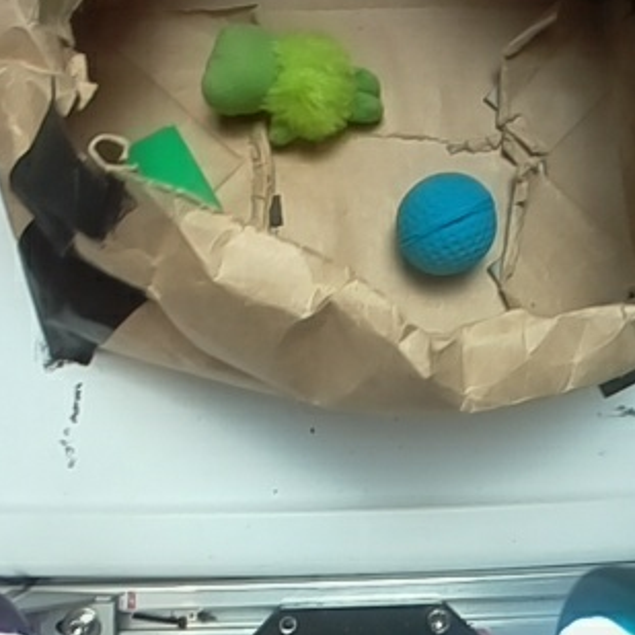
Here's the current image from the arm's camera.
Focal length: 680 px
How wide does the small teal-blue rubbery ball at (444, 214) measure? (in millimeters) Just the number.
38
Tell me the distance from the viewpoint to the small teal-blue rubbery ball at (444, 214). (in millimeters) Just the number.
258
